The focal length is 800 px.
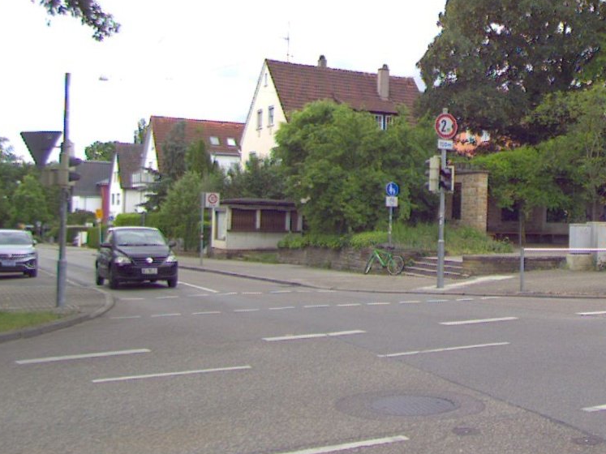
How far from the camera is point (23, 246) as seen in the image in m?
28.7

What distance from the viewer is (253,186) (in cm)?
4657

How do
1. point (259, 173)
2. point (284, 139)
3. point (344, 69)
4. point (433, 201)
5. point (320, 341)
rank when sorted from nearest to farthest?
point (320, 341), point (433, 201), point (284, 139), point (259, 173), point (344, 69)

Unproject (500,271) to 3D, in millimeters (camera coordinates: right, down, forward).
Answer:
(5186, 1142, 20434)

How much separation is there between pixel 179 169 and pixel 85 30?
1935 inches

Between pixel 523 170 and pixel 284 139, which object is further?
pixel 284 139

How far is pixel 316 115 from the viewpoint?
125 ft

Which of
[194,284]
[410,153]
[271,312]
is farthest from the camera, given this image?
[410,153]

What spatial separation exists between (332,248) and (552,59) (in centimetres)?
1767

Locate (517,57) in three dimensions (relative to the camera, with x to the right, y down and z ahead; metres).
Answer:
(10.65, -8.17, 38.49)

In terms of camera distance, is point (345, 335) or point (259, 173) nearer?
point (345, 335)

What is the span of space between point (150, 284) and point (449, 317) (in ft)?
32.5

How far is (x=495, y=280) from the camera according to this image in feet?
61.1

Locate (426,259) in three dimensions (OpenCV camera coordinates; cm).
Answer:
(385, 99, 2445)

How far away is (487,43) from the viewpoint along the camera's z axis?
3560 cm

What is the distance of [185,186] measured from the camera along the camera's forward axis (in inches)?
2223

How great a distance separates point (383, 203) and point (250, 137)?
26.8 m

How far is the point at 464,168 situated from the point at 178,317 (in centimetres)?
1985

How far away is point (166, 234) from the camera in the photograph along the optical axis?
54.1m

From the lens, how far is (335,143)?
99.4 ft

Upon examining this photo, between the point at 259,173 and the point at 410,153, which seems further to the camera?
the point at 259,173

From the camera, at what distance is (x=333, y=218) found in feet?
109

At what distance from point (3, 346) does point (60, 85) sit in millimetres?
6978
